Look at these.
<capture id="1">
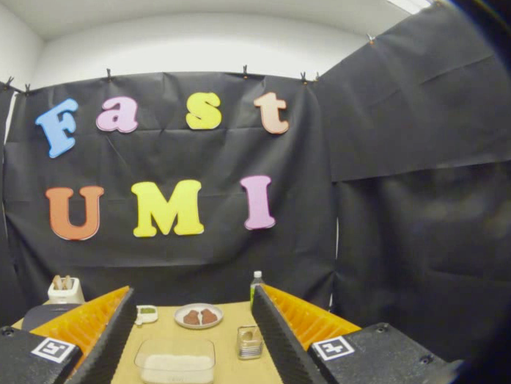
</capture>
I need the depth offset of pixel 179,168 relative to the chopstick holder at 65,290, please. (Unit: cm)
approximately 53.3 centimeters
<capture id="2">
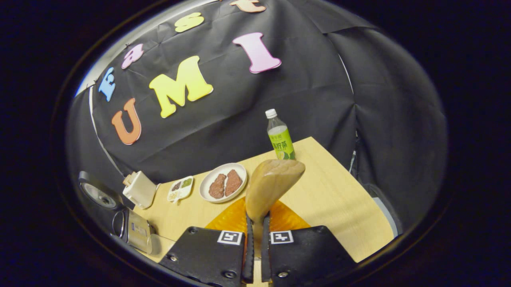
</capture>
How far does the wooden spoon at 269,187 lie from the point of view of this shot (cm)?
approximately 8.1 centimeters
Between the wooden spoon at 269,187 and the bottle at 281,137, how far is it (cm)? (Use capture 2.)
approximately 28.6 centimeters
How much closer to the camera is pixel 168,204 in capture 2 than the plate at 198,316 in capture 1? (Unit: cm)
39.0 centimeters
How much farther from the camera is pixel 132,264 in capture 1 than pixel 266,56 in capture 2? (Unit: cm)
49.6 centimeters
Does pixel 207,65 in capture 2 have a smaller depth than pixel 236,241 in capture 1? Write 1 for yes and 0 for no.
1
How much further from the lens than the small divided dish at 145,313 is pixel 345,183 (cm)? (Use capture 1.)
approximately 51.4 centimeters
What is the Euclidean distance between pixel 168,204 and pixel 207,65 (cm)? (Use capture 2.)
approximately 79.3 centimeters
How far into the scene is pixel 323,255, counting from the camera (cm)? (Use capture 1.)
approximately 129.9 centimeters
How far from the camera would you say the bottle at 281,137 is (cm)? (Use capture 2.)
approximately 35.5 centimeters
